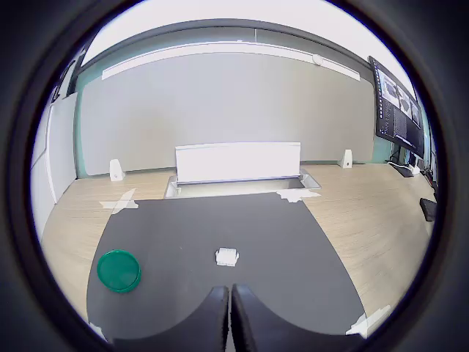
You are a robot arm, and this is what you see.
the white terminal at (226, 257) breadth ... 3.1 cm
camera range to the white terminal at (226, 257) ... 25.8 cm
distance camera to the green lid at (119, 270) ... 21.6 cm
